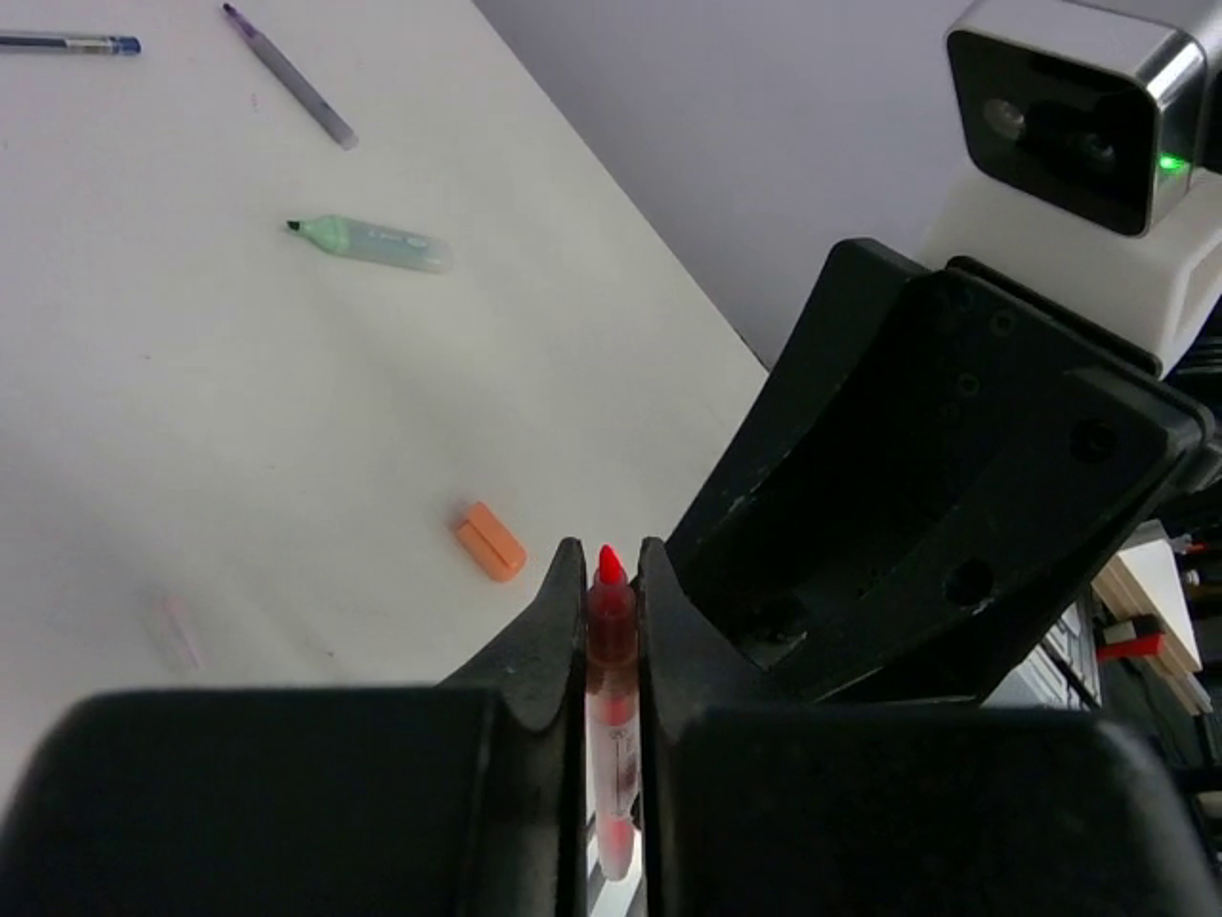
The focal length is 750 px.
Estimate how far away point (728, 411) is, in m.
0.648
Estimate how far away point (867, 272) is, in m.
0.162
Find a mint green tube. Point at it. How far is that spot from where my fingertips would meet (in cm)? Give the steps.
Where the fingertips would meet: at (613, 555), depth ≈ 14.9 cm
Mint green tube: at (346, 237), depth ≈ 42.8 cm
Ahead = object depth - fingertip depth = 42.8 - 14.9 = 27.9 cm
Right of the fingertips ≈ -15.6 cm
Down from the fingertips ≈ -14.7 cm
Distance = √(ahead² + right² + down²) = √(27.9² + (-15.6)² + (-14.7)²) = 35.2 cm
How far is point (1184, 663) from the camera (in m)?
1.037
